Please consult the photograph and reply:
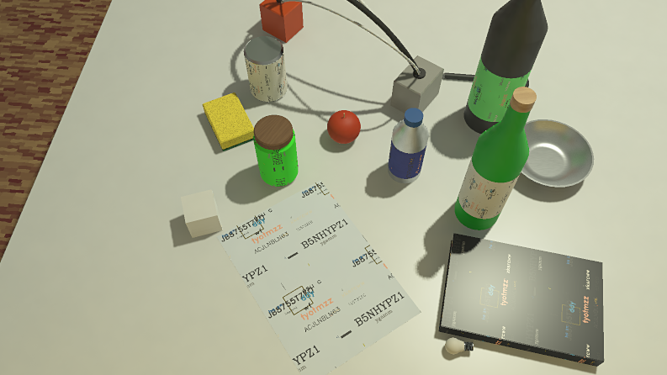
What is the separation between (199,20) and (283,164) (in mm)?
485

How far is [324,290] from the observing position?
0.928 m

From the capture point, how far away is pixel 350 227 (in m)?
0.990

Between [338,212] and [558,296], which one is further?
[338,212]

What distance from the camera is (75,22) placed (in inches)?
95.36

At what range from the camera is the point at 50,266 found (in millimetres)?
952

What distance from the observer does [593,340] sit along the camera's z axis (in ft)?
2.818

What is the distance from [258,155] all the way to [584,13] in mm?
808

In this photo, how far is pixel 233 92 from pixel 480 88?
1.517ft

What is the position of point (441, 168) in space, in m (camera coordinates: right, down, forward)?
(0.196, -0.035, 1.055)

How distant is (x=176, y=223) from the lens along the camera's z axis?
3.264 feet

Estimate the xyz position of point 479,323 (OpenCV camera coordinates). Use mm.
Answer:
(221, 206, 873)

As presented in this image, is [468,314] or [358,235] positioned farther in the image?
[358,235]

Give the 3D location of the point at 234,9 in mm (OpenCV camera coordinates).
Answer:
(-221, -396, 1283)

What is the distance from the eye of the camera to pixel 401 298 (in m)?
0.921

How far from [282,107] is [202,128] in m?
0.160

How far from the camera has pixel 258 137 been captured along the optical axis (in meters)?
0.936

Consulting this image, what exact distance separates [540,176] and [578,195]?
7.1cm

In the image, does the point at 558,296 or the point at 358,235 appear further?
the point at 358,235

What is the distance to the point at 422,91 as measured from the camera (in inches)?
41.64

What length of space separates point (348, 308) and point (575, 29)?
79.9cm
